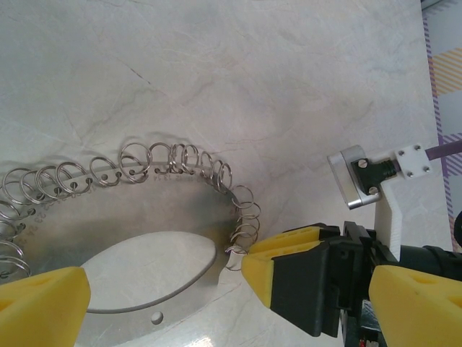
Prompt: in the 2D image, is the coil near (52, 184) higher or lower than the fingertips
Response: The coil near (52, 184) is higher in the 2D image.

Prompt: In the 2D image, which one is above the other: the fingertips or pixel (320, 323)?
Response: In the 2D image, the fingertips are above pixel (320, 323).

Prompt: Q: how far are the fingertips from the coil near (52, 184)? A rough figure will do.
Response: 142 millimeters in a straight line.

